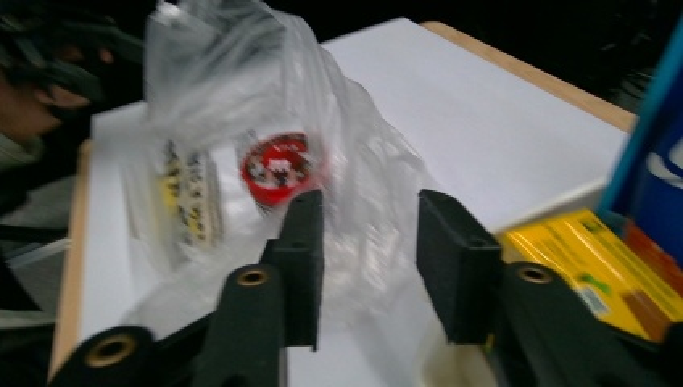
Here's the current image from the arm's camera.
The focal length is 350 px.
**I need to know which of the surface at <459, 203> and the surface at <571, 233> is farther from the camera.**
The surface at <571, 233>

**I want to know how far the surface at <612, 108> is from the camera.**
Roughly 38.7cm

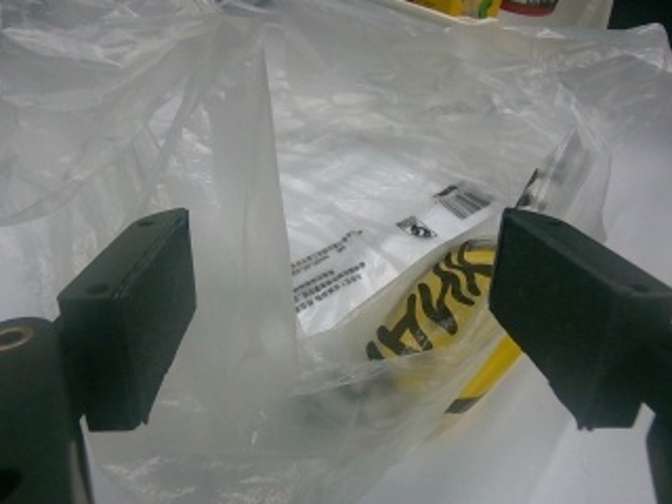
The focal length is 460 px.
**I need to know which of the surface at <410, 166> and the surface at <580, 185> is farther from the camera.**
The surface at <410, 166>

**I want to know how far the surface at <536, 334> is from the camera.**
Roughly 9.8cm

